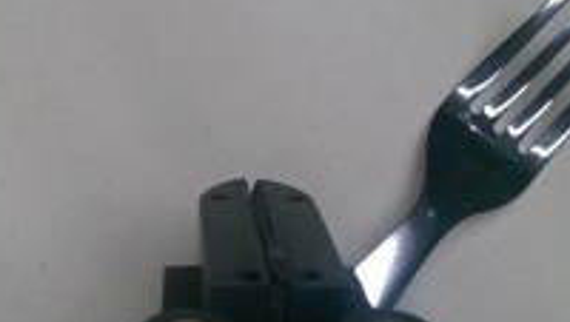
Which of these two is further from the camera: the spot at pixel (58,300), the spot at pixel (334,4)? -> the spot at pixel (334,4)
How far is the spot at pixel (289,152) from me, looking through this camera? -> 4.9 in
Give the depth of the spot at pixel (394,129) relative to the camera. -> 5.3 in
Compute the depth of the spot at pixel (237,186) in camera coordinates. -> 4.4 in
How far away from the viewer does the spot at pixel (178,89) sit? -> 4.9 in
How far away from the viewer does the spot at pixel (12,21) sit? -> 4.7 in
